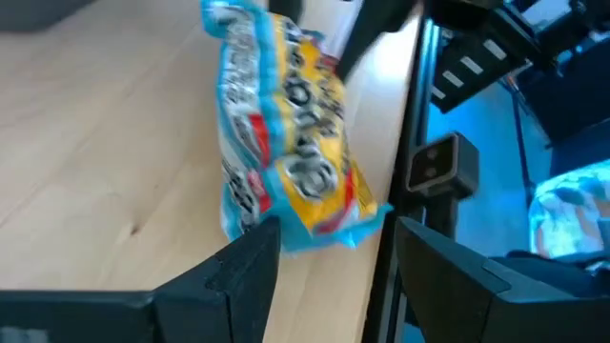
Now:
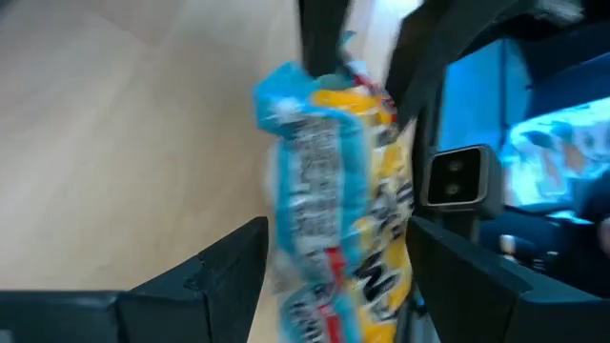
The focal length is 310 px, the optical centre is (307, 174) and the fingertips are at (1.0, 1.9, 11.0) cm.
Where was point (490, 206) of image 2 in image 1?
[463, 180]
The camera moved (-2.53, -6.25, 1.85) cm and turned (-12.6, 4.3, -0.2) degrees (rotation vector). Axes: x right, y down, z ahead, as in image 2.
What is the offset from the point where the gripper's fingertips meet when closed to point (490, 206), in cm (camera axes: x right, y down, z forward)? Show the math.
Match in image 1: (463, 180)
Lens distortion: small
With the camera's turn undone = (463, 180) rotated by (12.6, -4.3, 0.2) degrees = (438, 112)
Parallax in y = 112 - 206 = -94 px
Pixels from centre = 112 - 174 = -62 px
Depth = (focal length * move down - pixels from centre * move ahead) / parallax = (310 * (-6.25) - (-62) * 1.85) / (-94) = (-1937.5 - (-114.7)) / (-94) = -1822.8 / (-94) = 19.4 cm
Right of the camera = (x - centre x) * depth / focal length = (490 - 307) * 19.4 / 310 = 11.5 cm
Down from the camera = (y - centre y) * depth / focal length = (206 - 174) * 19.4 / 310 = 2.0 cm
Offset = (right, down, depth) - fingertips = (11.5, 2.0, 19.4) - (1.0, 1.9, 11.0) = (10.5, 0.1, 8.4) cm
Between the fingers? no
